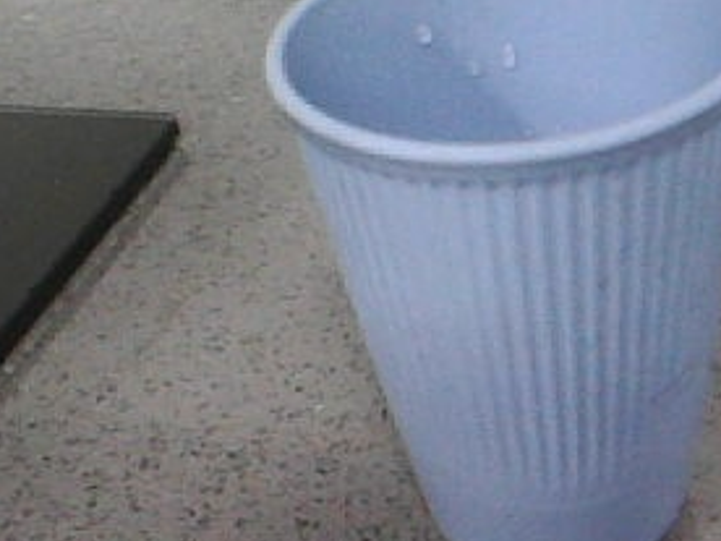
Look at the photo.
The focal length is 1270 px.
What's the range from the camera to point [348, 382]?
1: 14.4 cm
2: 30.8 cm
2
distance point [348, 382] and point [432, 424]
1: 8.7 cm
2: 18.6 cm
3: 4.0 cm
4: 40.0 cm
1
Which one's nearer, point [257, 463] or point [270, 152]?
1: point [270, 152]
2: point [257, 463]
2
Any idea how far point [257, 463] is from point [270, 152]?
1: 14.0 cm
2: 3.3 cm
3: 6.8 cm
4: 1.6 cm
1
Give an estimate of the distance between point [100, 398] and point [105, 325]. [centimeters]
3.1 cm.
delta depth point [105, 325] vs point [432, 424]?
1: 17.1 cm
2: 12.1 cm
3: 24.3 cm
2
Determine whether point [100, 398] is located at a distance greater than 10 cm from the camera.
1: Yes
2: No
1
